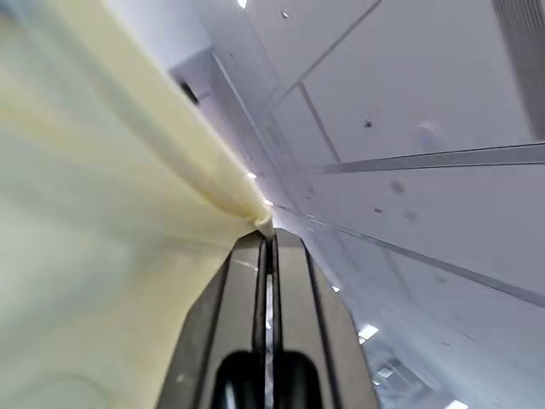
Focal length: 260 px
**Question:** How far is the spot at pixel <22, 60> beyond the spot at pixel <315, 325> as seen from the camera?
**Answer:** ~5.6 centimetres

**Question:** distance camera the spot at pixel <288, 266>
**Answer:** ~7.2 centimetres

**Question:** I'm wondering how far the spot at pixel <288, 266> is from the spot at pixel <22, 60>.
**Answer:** ~15.5 centimetres

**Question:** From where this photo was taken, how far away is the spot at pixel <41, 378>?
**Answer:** ~13.4 centimetres

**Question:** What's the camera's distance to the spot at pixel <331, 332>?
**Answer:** ~6.0 centimetres

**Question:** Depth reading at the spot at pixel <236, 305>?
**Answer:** ~6.3 centimetres

